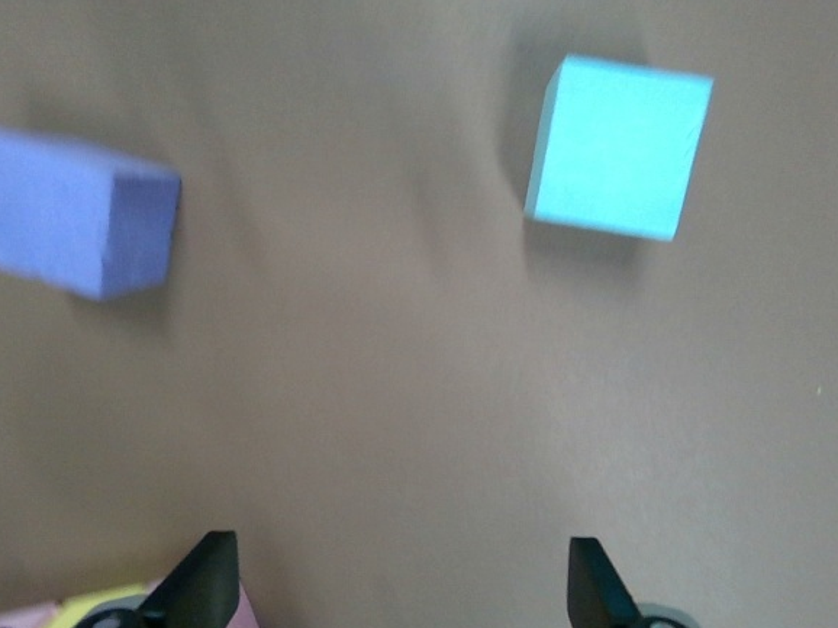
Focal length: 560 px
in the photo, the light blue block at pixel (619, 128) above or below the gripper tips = above
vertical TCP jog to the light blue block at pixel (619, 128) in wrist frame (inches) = up by 5.8
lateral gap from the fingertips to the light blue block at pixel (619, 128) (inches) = right by 3.2
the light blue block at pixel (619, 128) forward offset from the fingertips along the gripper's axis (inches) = 2.9
